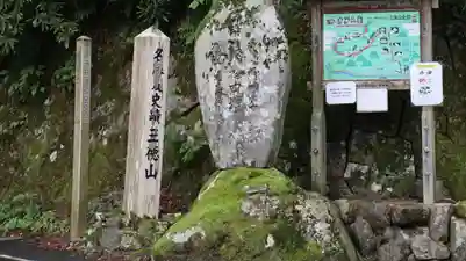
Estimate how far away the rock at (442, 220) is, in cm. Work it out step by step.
Endpoints: (441, 202), (437, 241)
Real size ≈ 39.2 cm
Size in the image = √((441 − 437)² + (241 − 202)²) = 39 px
Focal length ≈ 640 px
Depth = focal length × real size / size in the image = 640 × 39.2 / 39 = 643.3 cm
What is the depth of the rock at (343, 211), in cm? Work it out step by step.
Endpoints: (338, 199), (350, 222)
Real size ≈ 27.0 cm
Size in the image = √((350 − 338)² + (222 − 199)²) = 26 px
Depth = focal length × real size / size in the image = 640 × 27.0 / 26 = 664.6 cm
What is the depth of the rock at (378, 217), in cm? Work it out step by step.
Endpoints: (378, 201), (378, 229)
Real size ≈ 29.0 cm
Size in the image = 229 − 201 = 28 px
Depth = focal length × real size / size in the image = 640 × 29.0 / 28 = 662.9 cm
